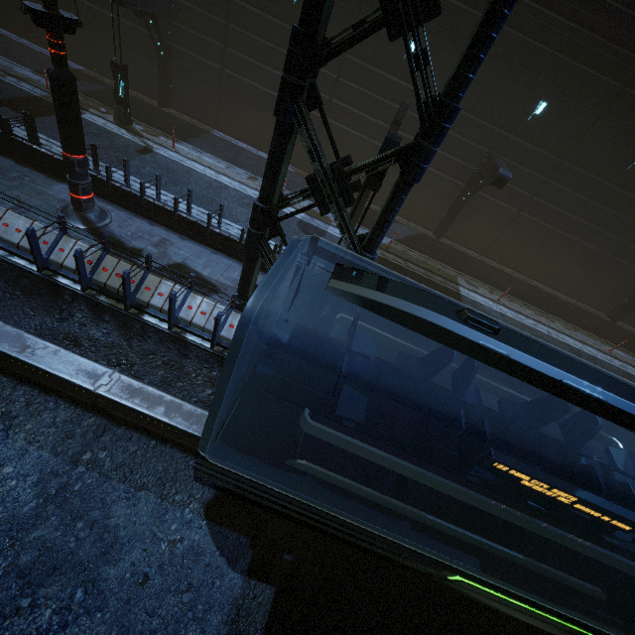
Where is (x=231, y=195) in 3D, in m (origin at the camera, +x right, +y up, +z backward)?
(-3.85, 5.45, -14.24)

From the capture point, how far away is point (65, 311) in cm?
828

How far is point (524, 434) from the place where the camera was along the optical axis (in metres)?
5.50

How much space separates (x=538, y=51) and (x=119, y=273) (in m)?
18.7

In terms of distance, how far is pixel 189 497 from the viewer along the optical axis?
689 centimetres

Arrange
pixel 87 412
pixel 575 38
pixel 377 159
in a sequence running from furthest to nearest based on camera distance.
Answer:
pixel 575 38 > pixel 87 412 > pixel 377 159

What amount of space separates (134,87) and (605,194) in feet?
87.7

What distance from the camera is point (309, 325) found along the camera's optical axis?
8.84 m

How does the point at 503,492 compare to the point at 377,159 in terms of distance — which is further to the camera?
the point at 377,159

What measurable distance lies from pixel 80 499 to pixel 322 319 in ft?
22.5

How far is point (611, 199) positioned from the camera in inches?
640

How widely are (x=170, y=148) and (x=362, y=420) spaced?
651 inches

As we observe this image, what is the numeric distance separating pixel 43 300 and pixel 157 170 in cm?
792

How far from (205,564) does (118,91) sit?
18761mm

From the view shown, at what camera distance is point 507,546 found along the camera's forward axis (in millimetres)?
5477

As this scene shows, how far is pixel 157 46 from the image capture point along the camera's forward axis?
53.1 feet

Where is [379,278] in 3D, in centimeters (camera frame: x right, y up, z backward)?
(75, 47, -383)

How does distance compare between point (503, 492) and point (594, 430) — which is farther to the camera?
point (594, 430)

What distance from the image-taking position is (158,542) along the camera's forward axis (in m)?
6.22

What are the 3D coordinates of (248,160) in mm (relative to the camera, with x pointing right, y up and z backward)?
(-3814, 8699, -17562)

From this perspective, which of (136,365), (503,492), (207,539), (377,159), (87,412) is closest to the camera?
(503,492)

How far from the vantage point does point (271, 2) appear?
14969 millimetres

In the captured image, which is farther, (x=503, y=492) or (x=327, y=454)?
(x=327, y=454)
